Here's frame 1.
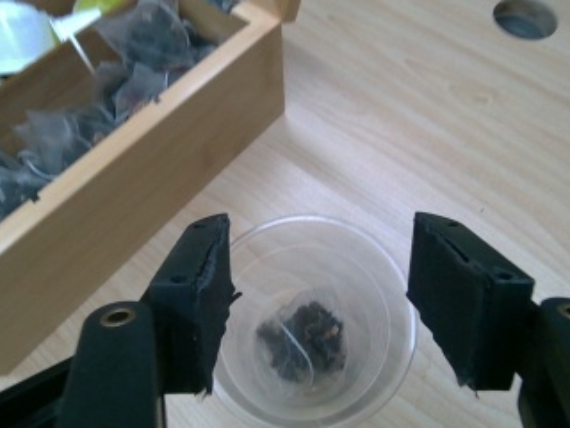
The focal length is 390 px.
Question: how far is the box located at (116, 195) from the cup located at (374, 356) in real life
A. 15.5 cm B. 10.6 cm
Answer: A.

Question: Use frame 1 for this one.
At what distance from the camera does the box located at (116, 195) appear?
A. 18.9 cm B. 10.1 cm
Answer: A.

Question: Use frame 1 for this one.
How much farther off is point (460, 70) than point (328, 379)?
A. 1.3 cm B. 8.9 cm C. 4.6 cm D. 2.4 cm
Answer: B.

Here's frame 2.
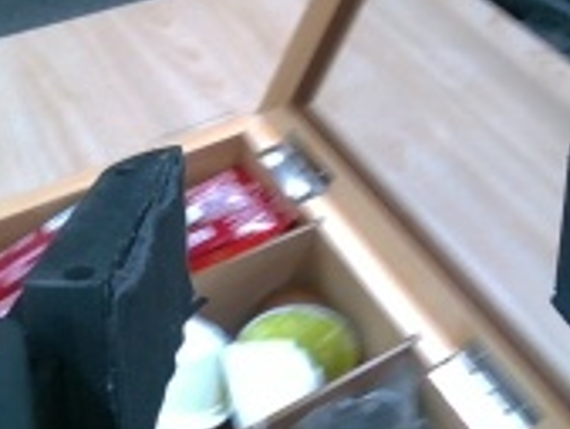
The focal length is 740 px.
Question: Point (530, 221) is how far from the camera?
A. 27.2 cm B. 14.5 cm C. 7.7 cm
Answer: A.

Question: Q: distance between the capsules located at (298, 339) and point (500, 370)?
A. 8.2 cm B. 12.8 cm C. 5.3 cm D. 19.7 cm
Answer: A.

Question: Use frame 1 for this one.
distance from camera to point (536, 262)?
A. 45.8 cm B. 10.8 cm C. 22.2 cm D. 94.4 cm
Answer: C.

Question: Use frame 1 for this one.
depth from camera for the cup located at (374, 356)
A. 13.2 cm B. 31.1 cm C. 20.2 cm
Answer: C.

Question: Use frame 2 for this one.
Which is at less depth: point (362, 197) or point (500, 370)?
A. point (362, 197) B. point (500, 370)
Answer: B.

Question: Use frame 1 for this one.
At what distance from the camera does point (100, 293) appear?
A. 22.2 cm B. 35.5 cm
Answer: A.

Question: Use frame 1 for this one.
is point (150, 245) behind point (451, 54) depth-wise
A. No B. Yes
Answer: A.

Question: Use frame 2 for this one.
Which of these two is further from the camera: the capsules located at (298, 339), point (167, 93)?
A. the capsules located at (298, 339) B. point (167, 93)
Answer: B.

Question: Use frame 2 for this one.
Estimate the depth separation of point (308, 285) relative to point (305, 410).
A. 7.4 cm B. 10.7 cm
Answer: A.

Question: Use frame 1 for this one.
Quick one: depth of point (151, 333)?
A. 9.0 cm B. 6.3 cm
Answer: B.

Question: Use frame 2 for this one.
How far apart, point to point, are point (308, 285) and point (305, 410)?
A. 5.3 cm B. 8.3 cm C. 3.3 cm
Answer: B.

